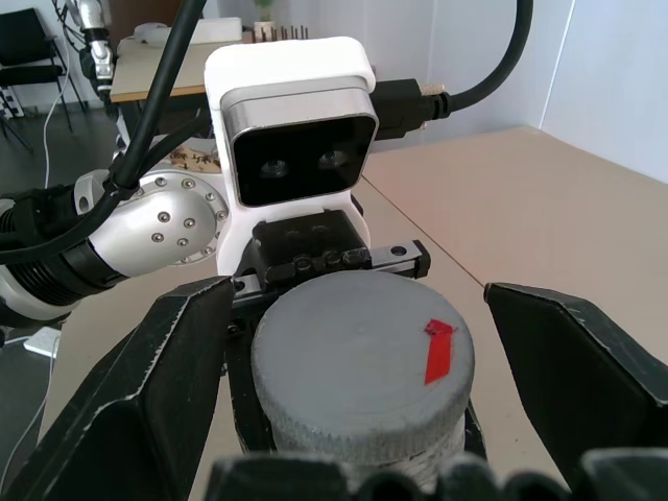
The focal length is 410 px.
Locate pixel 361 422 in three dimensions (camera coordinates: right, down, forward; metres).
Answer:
(0.006, 0.031, 0.074)

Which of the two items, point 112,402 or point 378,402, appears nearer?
point 112,402

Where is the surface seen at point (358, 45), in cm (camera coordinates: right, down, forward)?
(0.8, -5.9, 11.9)

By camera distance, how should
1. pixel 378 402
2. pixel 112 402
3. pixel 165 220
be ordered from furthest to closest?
pixel 165 220 > pixel 378 402 > pixel 112 402

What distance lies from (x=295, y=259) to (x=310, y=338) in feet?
0.146

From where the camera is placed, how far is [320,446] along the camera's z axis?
0.074m

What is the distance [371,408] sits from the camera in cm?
7.6

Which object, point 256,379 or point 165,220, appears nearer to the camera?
point 256,379

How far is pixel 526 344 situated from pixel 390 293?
0.033 m

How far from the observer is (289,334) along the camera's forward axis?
0.094 m

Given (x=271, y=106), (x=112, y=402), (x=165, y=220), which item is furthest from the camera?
(x=165, y=220)

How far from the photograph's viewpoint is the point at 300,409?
7.7 centimetres

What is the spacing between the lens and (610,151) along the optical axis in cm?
70.5

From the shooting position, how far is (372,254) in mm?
143

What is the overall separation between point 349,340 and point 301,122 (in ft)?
0.186

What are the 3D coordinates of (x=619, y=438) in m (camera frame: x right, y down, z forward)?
(0.044, 0.029, 0.061)

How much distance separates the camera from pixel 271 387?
3.22 inches

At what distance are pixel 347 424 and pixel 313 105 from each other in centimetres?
7.9

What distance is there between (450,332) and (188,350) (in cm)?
5.5

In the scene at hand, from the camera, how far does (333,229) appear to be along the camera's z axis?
14.7cm

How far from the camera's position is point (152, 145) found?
14.4 centimetres

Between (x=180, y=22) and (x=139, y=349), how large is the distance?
0.090m

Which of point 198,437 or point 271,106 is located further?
point 271,106
